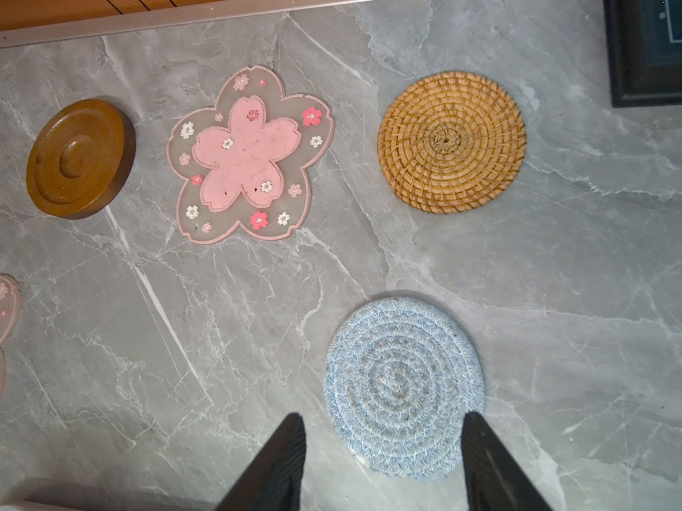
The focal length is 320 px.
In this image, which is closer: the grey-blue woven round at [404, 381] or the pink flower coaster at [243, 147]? The grey-blue woven round sits closer.
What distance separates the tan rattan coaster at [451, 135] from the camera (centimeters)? Roughly 23.4 cm from the viewpoint.
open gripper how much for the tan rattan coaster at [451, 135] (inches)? That'd be about 4.1 in.
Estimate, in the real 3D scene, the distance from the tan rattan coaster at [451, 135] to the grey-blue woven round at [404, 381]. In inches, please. I'd say 6.5 in.
